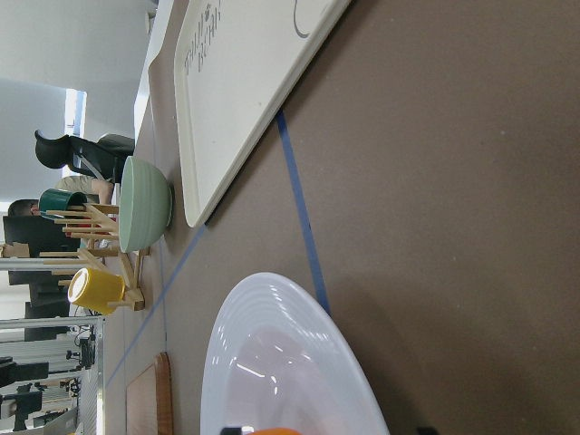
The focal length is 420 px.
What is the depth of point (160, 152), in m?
0.67
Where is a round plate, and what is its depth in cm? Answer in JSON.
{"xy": [283, 369], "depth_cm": 24.2}
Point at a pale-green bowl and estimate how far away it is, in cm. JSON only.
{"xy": [146, 201], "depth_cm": 53.4}
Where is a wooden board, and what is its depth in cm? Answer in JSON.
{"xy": [149, 408], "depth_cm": 56.9}
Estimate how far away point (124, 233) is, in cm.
61.9
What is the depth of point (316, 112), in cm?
25.5
